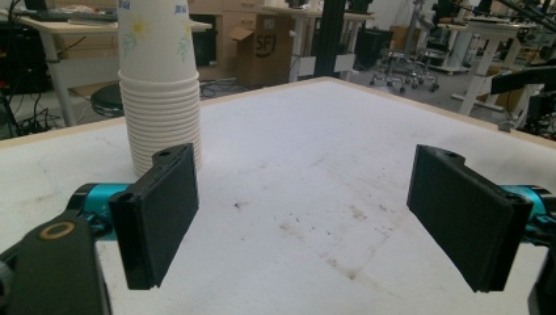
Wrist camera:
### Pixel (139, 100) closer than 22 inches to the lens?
Yes

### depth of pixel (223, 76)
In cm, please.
296.7 centimetres or so.

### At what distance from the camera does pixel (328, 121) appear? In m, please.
Maybe 0.479 metres.

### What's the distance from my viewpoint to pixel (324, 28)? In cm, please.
It's about 141.6 centimetres away.

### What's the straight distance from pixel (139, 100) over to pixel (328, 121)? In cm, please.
Estimated: 30.9 centimetres.

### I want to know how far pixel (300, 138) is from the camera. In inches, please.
16.2 inches from the camera.

